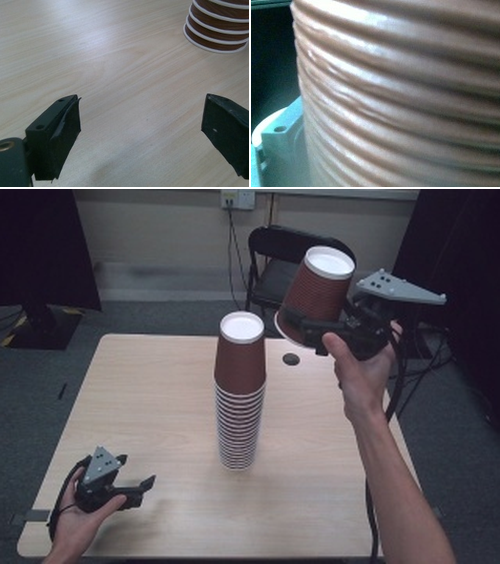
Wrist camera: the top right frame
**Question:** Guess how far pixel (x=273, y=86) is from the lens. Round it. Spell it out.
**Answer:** One hundred thirty centimetres

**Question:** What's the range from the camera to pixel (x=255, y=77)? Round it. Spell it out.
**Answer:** One hundred twenty-four centimetres

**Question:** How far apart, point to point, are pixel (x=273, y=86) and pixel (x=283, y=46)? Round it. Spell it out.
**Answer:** Twenty-two centimetres

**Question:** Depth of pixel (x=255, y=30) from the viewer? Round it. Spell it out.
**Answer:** One hundred nineteen centimetres

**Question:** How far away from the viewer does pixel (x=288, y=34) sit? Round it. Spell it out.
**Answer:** One hundred twenty-eight centimetres

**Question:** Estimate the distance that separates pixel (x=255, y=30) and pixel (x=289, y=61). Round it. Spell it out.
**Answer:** Twenty-two centimetres

